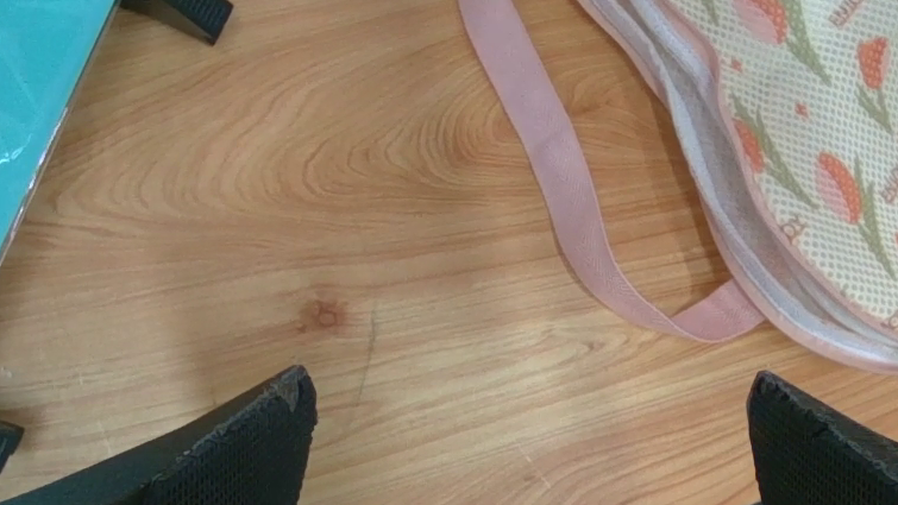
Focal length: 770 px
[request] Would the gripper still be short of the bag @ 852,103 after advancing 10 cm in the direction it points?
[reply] yes
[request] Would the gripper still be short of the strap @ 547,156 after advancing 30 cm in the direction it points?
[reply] no
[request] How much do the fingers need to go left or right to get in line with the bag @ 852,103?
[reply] 12.8 cm to the right
